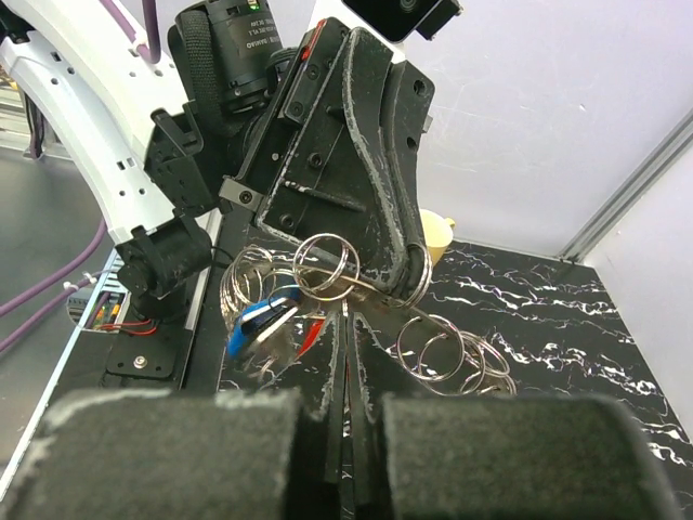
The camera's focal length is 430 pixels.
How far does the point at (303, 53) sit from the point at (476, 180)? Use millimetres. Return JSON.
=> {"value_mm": 647}
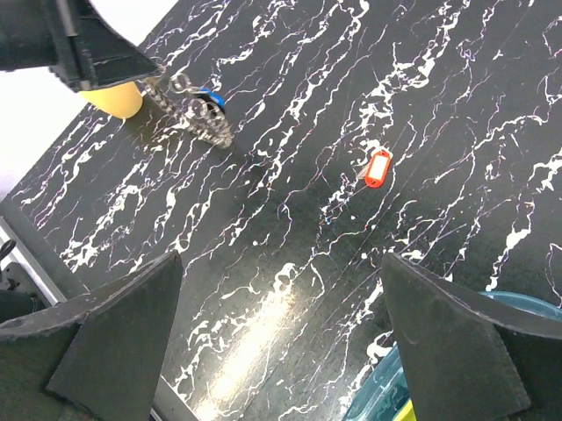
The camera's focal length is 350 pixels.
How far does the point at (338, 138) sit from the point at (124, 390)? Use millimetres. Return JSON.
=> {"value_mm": 412}
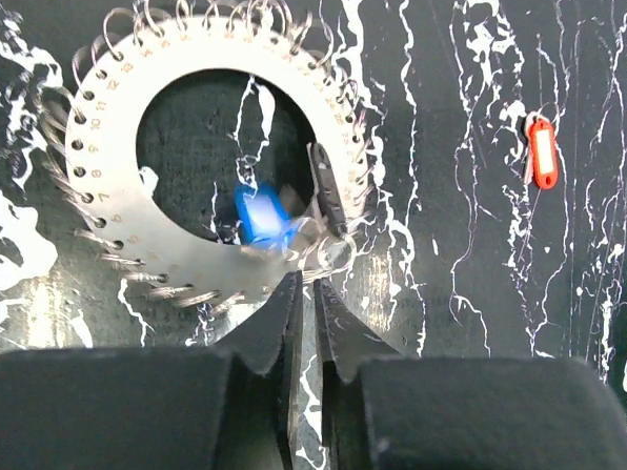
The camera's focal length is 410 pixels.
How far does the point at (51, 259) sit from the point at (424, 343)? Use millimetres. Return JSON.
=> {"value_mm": 209}
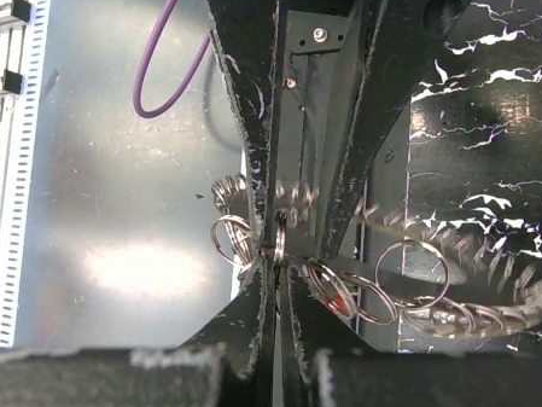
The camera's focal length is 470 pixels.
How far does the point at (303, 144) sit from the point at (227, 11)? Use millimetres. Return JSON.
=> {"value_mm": 371}
